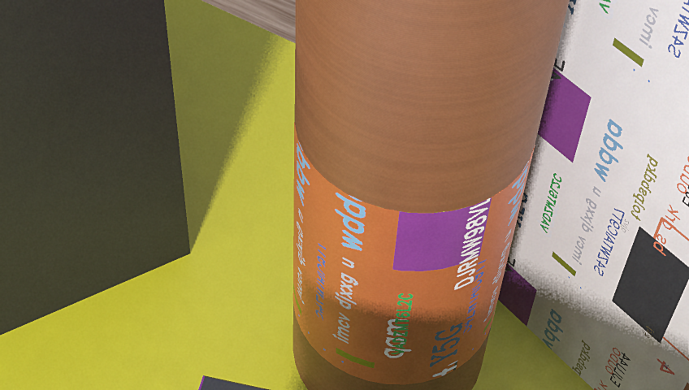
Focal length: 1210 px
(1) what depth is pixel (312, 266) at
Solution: 46.9 cm
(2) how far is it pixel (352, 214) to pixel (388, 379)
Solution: 10.4 cm
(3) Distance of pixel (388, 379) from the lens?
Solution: 50.0 cm
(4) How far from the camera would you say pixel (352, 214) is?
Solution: 42.4 cm
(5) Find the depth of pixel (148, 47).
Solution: 47.6 cm
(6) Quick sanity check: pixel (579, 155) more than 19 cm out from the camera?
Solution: Yes
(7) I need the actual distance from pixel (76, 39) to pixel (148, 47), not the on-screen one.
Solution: 3.2 cm
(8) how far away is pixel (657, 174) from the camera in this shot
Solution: 44.0 cm
